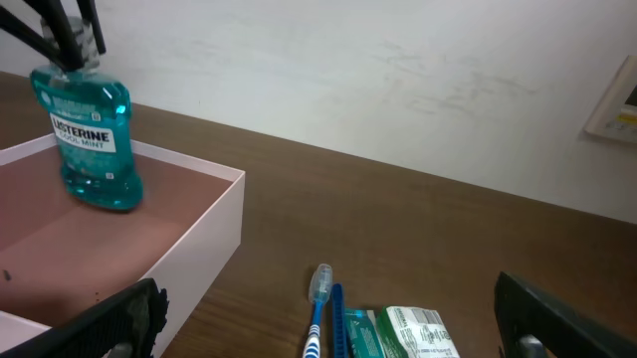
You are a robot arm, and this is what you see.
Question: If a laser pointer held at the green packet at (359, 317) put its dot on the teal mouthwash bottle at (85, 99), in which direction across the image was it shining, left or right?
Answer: Left

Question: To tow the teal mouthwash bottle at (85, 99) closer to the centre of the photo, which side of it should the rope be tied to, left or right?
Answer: Right

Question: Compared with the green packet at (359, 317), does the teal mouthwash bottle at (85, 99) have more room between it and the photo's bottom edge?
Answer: Yes

